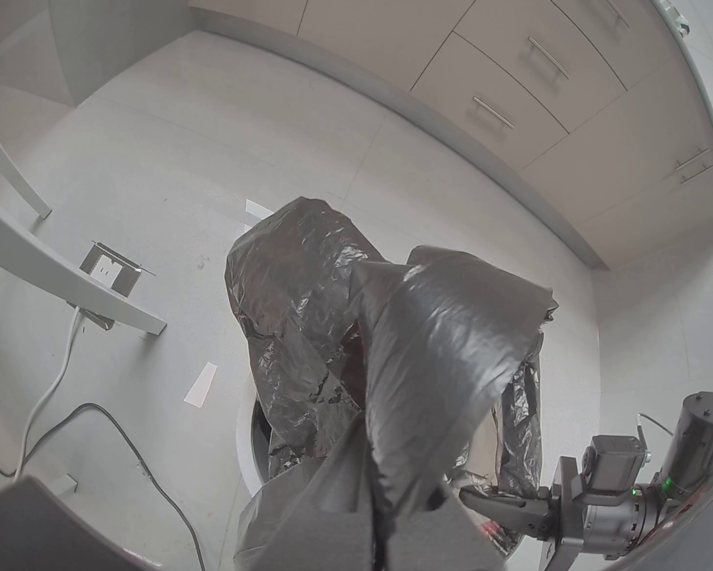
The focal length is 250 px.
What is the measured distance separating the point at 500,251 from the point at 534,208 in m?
0.378

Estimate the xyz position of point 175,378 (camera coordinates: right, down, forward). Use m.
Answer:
(-0.284, 0.145, 0.338)

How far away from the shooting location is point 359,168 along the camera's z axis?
0.604m

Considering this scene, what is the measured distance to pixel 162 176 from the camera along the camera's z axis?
0.417m

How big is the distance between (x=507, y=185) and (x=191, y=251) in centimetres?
101.8

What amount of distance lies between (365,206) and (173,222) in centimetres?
40.2

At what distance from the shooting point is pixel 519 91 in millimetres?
496

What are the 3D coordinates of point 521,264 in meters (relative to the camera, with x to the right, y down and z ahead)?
(0.555, -0.070, 0.751)

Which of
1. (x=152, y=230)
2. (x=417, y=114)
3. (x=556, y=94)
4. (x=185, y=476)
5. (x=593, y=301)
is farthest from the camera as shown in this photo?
(x=593, y=301)

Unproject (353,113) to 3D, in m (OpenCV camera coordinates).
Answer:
(-0.015, -0.511, 0.668)

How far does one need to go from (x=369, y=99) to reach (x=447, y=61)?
0.292 m

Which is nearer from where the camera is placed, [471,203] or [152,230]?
[152,230]

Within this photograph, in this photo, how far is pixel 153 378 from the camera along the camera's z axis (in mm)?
324

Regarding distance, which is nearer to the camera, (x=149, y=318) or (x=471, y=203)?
(x=149, y=318)

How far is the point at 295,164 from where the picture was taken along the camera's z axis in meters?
0.540

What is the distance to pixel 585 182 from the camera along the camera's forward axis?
2.062ft

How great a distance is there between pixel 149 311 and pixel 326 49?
0.794m

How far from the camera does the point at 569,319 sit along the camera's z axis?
0.791 meters

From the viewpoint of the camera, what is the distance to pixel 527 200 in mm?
853

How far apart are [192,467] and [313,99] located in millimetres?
882

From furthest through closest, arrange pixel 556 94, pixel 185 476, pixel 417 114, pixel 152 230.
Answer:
pixel 417 114
pixel 556 94
pixel 152 230
pixel 185 476

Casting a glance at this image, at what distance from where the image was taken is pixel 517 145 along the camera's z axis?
0.639m

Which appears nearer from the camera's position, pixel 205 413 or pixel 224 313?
pixel 205 413
